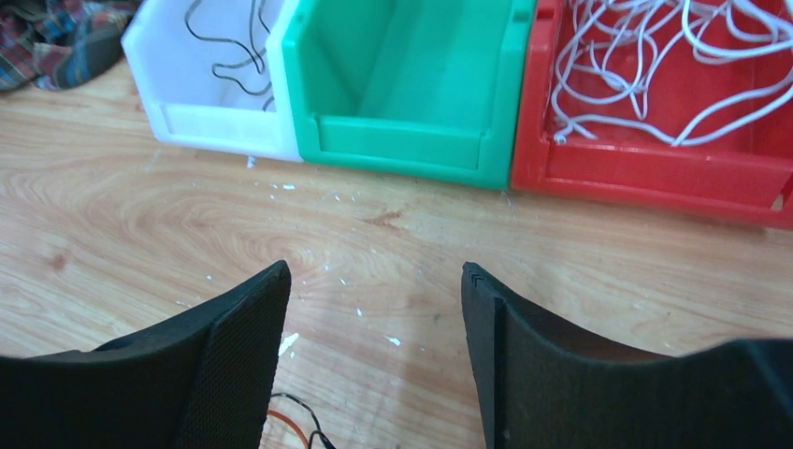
Is 0.1 m more than the distance from the fingertips to the white plastic bin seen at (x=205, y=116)?
no

